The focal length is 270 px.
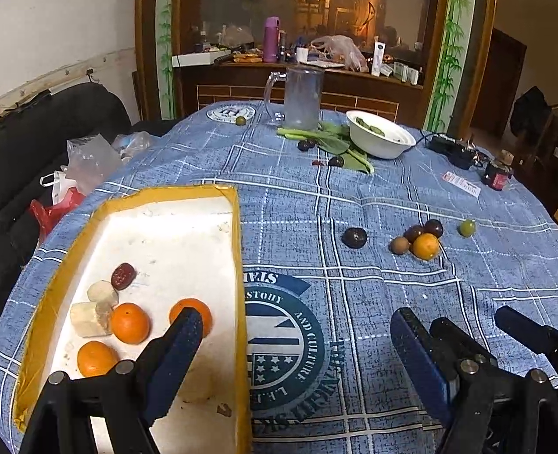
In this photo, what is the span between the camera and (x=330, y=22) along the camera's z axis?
102.3 centimetres

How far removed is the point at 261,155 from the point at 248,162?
3.7 centimetres

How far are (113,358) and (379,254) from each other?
0.290m

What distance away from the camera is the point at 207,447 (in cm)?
13.7

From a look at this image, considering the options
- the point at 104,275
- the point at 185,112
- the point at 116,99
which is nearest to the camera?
the point at 104,275

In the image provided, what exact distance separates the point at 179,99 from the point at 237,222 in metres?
1.295

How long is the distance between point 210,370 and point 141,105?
1.658 meters

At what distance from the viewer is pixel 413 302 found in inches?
9.61

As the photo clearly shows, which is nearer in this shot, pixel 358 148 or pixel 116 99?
pixel 358 148

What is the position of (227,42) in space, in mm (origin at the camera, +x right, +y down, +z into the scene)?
(-297, -997, 1195)

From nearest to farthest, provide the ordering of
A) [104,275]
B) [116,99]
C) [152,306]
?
[152,306] < [104,275] < [116,99]

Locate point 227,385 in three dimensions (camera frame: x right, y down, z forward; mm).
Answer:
(-41, 119, 178)

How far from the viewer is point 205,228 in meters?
0.317

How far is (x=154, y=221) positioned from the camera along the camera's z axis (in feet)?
1.048

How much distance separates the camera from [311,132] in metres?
0.530

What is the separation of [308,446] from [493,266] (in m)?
0.322

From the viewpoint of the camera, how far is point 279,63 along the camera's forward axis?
1.070 m

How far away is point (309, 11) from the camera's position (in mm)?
1009

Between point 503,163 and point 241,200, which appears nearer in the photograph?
point 241,200

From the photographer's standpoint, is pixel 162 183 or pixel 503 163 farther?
pixel 503 163

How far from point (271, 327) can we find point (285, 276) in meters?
0.058

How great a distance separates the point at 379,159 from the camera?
49.2cm

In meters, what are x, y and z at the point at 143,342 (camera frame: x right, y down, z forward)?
(-0.119, 0.098, 0.198)
